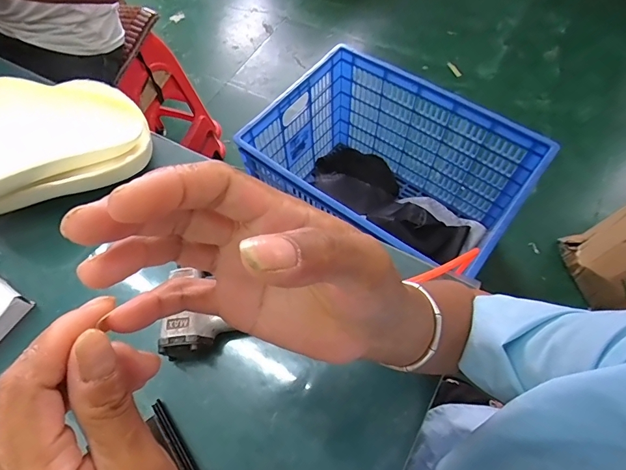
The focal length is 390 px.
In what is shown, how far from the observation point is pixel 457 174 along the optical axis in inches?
49.25

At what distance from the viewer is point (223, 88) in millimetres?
1772

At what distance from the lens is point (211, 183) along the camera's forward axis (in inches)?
5.56

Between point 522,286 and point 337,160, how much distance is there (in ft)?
2.561

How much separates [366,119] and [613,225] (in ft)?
2.627

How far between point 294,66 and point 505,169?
3.589 feet

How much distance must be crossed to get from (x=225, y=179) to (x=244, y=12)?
2219mm

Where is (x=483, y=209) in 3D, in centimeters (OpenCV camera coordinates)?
(56.7, -8.3, 129.0)

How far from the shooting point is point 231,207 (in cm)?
15.1

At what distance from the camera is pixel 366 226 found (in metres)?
0.864

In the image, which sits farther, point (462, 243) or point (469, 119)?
point (462, 243)

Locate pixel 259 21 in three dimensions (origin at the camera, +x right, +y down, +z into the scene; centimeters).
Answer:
(-27.0, -108.5, 197.1)

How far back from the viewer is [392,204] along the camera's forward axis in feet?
4.443

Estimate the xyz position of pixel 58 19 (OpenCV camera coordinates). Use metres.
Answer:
(-0.550, -0.465, 0.838)

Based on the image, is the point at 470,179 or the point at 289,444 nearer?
the point at 289,444

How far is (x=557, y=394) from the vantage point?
221mm

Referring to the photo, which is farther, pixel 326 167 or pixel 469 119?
pixel 326 167

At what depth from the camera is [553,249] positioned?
4.234 ft

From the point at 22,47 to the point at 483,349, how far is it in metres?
1.125

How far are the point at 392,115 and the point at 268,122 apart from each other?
408mm

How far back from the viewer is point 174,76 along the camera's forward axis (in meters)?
1.183

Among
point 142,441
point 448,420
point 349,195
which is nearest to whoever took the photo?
point 142,441

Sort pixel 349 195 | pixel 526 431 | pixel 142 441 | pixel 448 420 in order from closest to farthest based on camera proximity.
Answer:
1. pixel 142 441
2. pixel 526 431
3. pixel 448 420
4. pixel 349 195
